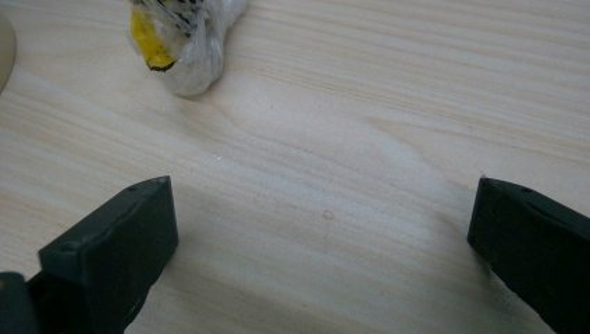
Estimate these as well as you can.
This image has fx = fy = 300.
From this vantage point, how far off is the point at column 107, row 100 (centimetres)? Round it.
About 12 cm
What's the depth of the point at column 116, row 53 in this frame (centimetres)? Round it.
About 14 cm
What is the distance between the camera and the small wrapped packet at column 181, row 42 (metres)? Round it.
About 0.10 m
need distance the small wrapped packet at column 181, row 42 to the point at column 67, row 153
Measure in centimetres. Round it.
About 6 cm
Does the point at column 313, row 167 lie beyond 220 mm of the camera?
Nope
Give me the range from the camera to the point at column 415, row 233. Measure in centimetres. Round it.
About 10 cm
